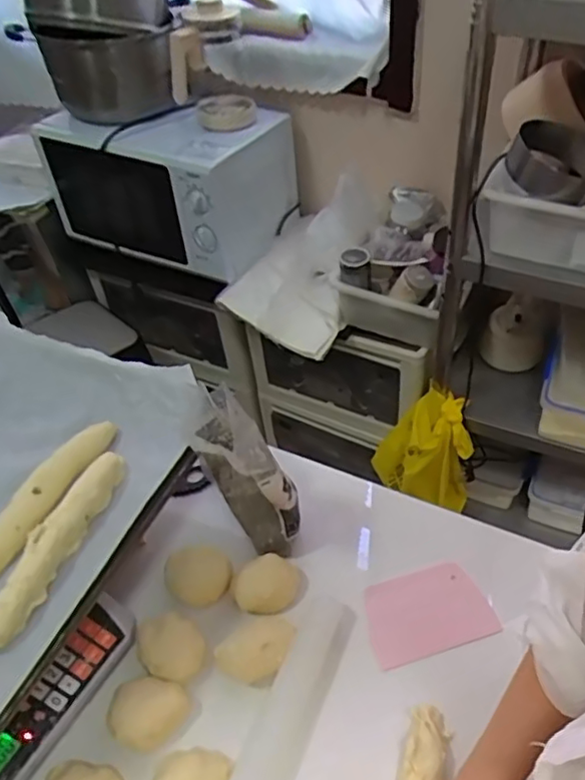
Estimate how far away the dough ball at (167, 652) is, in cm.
57.4
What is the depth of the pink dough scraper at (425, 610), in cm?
62.2
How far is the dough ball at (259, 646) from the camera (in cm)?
57.7
